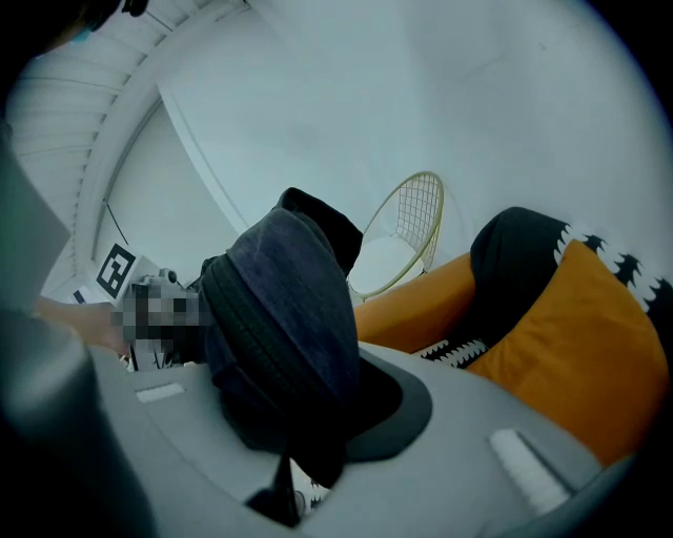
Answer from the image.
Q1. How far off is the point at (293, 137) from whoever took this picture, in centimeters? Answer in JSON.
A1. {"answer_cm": 86.8}

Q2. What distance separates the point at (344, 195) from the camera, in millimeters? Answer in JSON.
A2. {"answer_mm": 1060}

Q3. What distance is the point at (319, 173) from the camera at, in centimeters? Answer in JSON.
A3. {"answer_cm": 99.3}

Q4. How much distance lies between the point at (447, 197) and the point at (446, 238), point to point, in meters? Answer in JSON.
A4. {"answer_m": 0.156}

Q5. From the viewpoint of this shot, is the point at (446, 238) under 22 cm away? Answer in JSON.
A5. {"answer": false}

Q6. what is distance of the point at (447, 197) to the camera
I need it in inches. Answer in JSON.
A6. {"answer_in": 16.7}

